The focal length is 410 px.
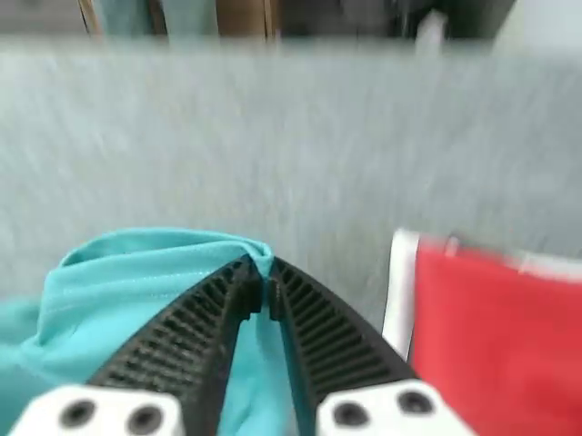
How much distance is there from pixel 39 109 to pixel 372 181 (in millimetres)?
334

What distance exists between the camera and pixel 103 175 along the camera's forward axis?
1.229ft

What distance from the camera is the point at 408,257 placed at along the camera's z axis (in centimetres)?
32.2

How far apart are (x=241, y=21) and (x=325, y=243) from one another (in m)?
0.98

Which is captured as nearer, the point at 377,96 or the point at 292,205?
the point at 292,205

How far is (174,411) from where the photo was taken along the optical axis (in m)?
0.07

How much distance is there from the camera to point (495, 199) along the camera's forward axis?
34.7 cm

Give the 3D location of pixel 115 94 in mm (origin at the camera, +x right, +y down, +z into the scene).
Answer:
(-171, -118, 417)

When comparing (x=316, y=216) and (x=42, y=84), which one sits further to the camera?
(x=42, y=84)

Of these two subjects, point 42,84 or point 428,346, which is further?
point 42,84

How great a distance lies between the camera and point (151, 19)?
95.1cm

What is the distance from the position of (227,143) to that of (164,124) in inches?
2.66

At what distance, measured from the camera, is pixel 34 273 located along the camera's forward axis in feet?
1.10

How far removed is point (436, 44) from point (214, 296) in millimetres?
1329

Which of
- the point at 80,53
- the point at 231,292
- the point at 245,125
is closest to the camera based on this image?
the point at 231,292

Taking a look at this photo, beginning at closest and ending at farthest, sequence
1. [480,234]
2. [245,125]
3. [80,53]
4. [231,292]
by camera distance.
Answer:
[231,292] → [480,234] → [245,125] → [80,53]

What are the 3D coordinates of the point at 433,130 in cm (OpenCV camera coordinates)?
(13.5, -7.6, 38.0)

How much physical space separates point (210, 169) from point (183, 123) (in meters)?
0.06

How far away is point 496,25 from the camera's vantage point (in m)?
1.03

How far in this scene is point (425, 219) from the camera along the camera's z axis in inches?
13.42

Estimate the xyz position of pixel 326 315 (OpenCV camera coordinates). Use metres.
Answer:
(0.010, 0.026, 0.106)

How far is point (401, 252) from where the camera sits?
1.063 feet

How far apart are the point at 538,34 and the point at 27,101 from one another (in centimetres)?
95.6
